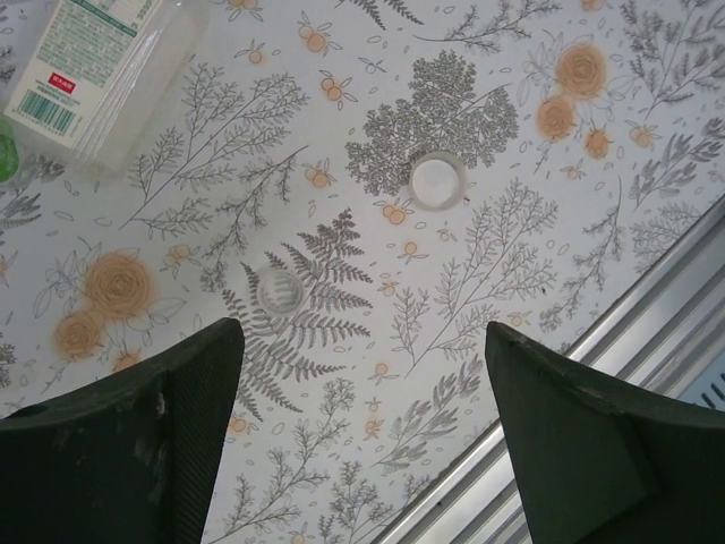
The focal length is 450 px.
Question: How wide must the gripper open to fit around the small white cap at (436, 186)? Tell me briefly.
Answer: Around 4 centimetres across.

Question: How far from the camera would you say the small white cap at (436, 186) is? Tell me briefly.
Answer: Roughly 32 centimetres.

